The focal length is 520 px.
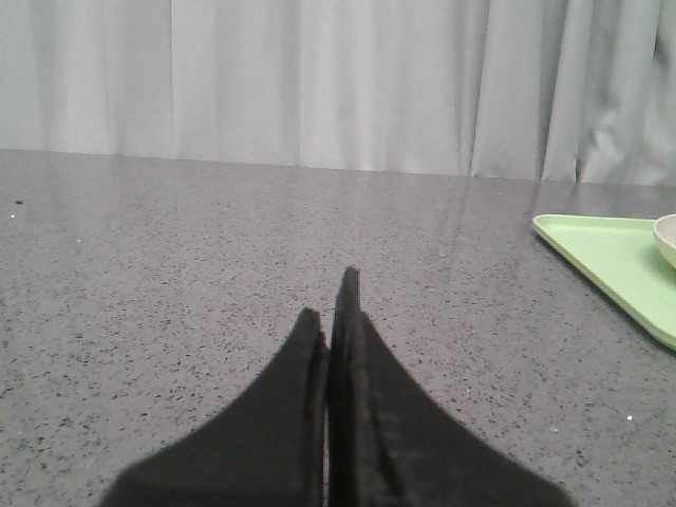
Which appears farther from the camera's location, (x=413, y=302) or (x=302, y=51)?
(x=302, y=51)

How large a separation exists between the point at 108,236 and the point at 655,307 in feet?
1.450

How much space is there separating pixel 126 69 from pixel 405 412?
749mm

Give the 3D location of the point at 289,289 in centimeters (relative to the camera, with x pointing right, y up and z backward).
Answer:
(-3.6, -4.4, -37.7)

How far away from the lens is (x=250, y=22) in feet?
2.294

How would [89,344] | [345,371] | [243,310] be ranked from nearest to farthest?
[345,371] < [89,344] < [243,310]

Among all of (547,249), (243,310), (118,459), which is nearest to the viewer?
(118,459)

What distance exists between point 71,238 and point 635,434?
0.429 metres

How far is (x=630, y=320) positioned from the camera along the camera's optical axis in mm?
367

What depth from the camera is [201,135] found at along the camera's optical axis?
2.455ft

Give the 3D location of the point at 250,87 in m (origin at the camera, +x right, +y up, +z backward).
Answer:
(-0.124, 0.200, -0.728)

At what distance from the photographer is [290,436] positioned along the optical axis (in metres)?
0.064

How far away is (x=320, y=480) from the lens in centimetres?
7.4

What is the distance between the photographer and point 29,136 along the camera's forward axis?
0.745 meters

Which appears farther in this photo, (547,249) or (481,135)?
(481,135)

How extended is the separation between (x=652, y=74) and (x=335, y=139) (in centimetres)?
46.5

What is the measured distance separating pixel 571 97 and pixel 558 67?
4.8cm

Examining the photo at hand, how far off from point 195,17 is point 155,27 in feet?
0.183

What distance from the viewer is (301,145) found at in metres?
0.760

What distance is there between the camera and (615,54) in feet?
2.434

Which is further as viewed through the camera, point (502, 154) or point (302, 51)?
point (502, 154)

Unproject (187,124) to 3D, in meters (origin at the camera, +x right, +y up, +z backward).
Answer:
(-0.216, 0.151, -0.741)

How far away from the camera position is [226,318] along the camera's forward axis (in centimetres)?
33.4
